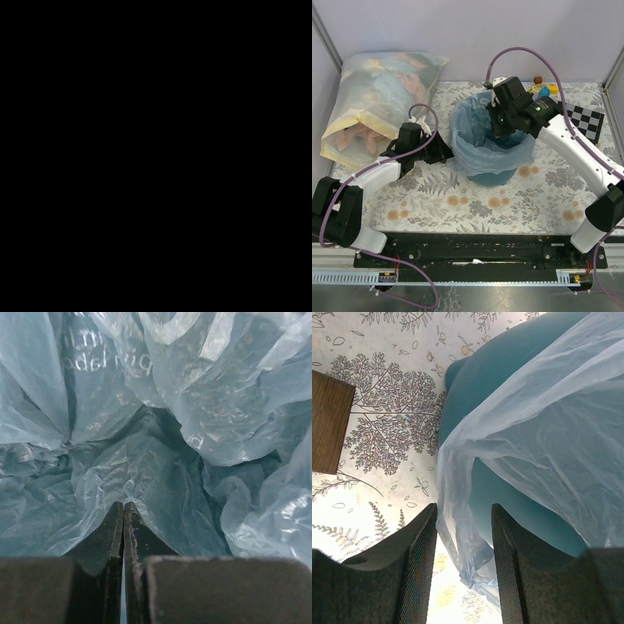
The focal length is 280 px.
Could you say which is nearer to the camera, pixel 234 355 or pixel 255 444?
pixel 234 355

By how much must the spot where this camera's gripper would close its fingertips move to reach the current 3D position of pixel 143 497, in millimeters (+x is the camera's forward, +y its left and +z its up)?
(65, -7, -2)

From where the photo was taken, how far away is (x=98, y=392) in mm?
191

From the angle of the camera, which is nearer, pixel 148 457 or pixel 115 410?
pixel 115 410

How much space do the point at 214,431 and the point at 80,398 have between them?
93 millimetres

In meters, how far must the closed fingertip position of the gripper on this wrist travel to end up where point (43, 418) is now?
0.08

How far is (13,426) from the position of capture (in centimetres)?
14.5

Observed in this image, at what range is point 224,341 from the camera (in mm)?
125

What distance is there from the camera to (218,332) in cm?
12.2

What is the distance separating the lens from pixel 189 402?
15.1cm

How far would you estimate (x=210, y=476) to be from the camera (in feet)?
0.77

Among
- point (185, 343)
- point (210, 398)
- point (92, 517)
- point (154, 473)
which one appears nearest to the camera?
point (185, 343)

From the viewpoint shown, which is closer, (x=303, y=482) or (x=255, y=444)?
(x=303, y=482)

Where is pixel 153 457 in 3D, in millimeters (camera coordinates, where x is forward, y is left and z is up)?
(237, 3, 8)

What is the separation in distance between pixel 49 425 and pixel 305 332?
0.14m

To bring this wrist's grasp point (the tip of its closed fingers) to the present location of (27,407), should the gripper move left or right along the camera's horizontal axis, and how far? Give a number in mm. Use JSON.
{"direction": "left", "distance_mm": 59}

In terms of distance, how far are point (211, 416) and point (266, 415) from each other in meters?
0.03

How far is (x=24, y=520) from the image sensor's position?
7.39 inches

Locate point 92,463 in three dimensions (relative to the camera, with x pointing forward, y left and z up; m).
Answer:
(0.240, 0.055, 0.004)

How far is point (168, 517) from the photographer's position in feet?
0.71

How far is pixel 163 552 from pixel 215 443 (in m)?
0.11

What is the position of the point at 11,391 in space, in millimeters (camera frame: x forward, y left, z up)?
(138, 75, 40)

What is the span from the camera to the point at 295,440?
160 mm

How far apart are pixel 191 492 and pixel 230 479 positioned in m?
0.05

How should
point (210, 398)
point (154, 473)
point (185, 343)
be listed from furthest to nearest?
1. point (154, 473)
2. point (210, 398)
3. point (185, 343)

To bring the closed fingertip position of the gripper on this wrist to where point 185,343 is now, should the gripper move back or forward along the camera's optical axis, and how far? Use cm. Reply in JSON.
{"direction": "back", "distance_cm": 2.1}
